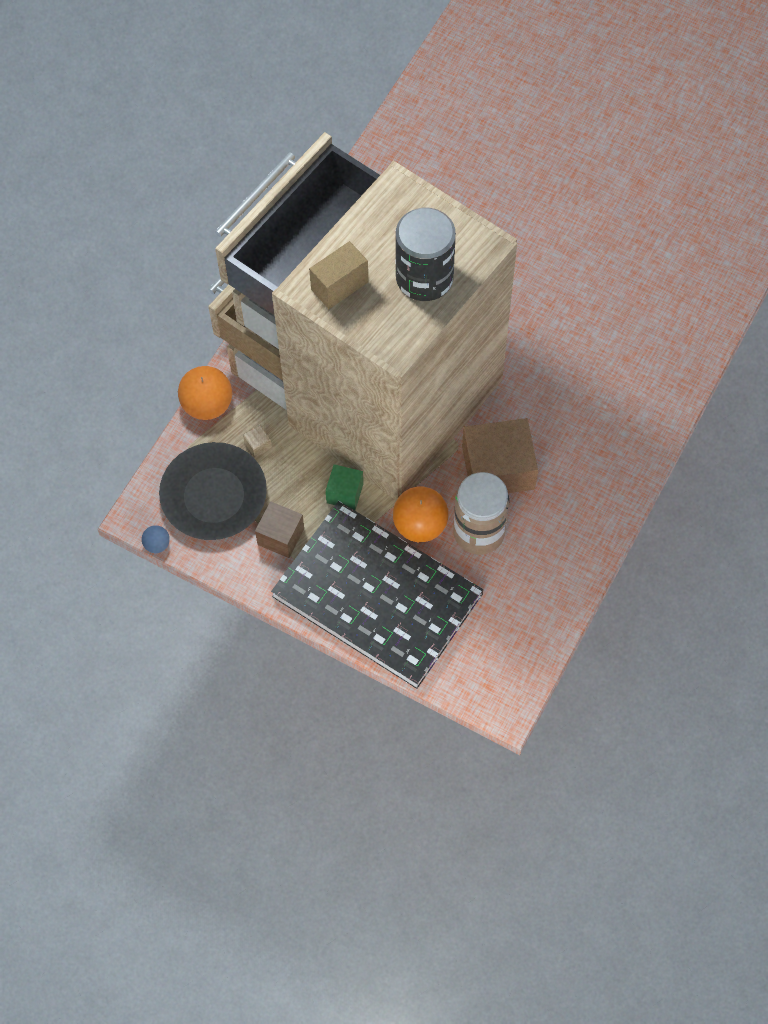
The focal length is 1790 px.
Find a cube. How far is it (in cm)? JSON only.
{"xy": [279, 529], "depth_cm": 250.8}
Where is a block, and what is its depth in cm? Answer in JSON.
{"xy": [344, 486], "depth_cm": 254.1}
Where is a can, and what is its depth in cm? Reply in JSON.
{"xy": [425, 254], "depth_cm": 217.8}
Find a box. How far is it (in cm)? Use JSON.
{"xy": [339, 275], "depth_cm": 223.2}
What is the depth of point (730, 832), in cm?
305.3
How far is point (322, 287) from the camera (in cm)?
224.0
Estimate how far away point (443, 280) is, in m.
2.241
